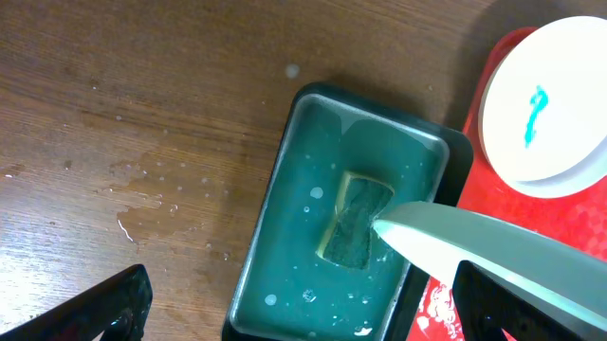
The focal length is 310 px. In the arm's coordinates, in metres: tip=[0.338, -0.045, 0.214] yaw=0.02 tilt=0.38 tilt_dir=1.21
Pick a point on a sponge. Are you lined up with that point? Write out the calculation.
Sponge: pixel (363, 194)
Where the gripper would land: (271, 183)
Gap right in the image ≈ 0.093 m
Gap up in the image ≈ -0.012 m
Image right, in the arm's axes = (cos(yaw), sin(yaw)) = (cos(0.02), sin(0.02)) = (1.000, 0.020)
Image up, in the arm's axes = (-sin(yaw), cos(yaw)) = (-0.020, 1.000)
Move = gap right × image right + gap up × image up = 0.093 × (1.000, 0.020) + (-0.012) × (-0.020, 1.000) = (0.093, -0.010) m
Target = tip + move = (0.338, -0.045) + (0.093, -0.010) = (0.431, -0.055) m
Length of the move = √(0.093² + (-0.010)²) = 0.094 m
Lined up (within 0.02 m)? 0.094 ≥ 0.02, so no
